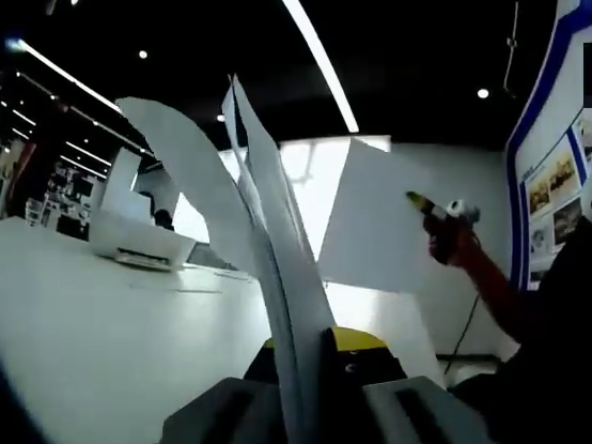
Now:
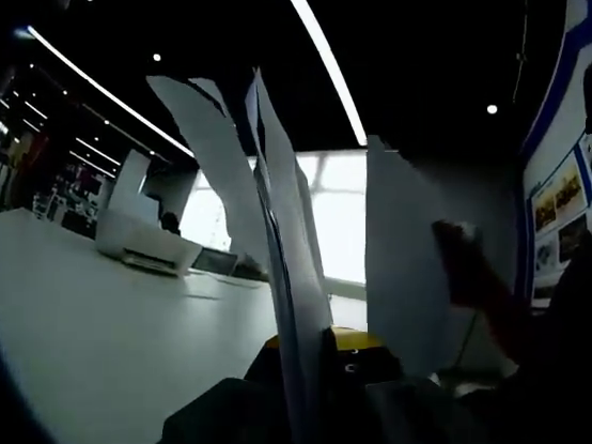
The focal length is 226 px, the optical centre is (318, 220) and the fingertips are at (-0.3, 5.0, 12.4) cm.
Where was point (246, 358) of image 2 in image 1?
[247, 351]
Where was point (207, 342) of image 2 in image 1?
[206, 337]
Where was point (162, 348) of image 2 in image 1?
[160, 344]
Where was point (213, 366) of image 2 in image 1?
[212, 360]
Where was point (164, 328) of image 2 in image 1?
[160, 325]
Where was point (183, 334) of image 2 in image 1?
[181, 329]
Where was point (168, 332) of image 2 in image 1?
[165, 328]
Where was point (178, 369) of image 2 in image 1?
[177, 365]
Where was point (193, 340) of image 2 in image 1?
[192, 335]
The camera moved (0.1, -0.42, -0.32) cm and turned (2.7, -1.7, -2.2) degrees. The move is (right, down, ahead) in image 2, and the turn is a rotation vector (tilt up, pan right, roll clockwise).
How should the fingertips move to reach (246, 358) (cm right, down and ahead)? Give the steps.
Match in image 1: (247, 351)
Lens distortion: too large to triangulate
Depth by eye ≈ 24.0 cm
Right of the camera ≈ -9.3 cm
Down from the camera ≈ 17.8 cm
From the fingertips = (right, down, depth) - fingertips = (-9.3, 17.8, 24.0) - (-0.3, 5.0, 12.4) = (-9.0, 12.8, 11.6) cm
Between the fingers? no
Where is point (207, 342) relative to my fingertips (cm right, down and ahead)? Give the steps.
Match in image 1: (206, 337)
Lens distortion: too large to triangulate
Depth by eye ≈ 25.0 cm
Right of the camera ≈ -15.3 cm
Down from the camera ≈ 16.8 cm
From the fingertips = (right, down, depth) - fingertips = (-15.3, 16.8, 25.0) - (-0.3, 5.0, 12.4) = (-15.0, 11.8, 12.6) cm
Between the fingers? no
